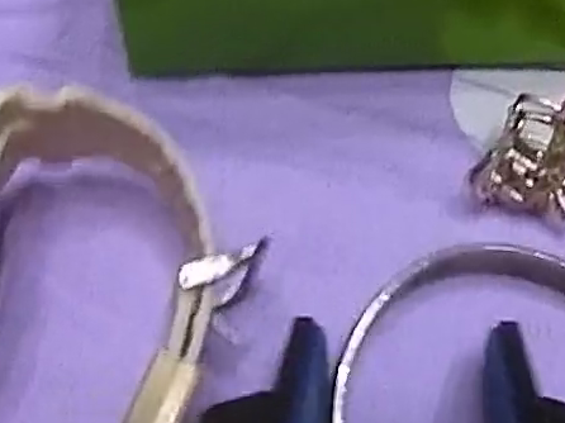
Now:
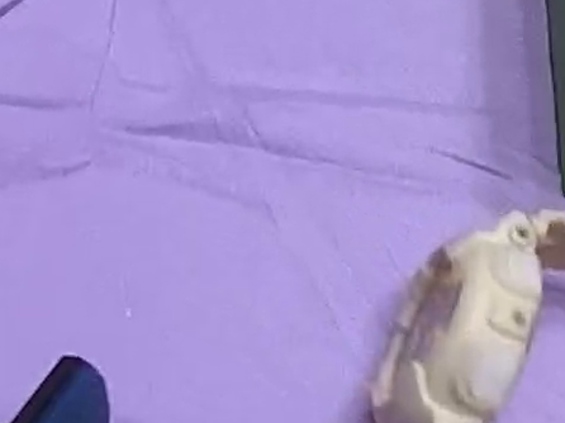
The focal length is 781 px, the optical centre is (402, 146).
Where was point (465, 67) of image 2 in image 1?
out of view
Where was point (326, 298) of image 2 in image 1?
out of view
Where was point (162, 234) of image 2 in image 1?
out of view
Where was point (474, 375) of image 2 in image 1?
out of view
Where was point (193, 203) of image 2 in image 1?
out of view
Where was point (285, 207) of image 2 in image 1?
out of view
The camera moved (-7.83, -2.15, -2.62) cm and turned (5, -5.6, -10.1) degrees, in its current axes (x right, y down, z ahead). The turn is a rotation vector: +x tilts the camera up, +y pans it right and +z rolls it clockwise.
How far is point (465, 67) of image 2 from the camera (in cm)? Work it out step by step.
Same point in image 1: out of view, so can't triangulate
Depth by eye ≈ 20.9 cm
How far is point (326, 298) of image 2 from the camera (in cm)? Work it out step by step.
Same point in image 1: out of view, so can't triangulate
Depth by eye ≈ 16.3 cm
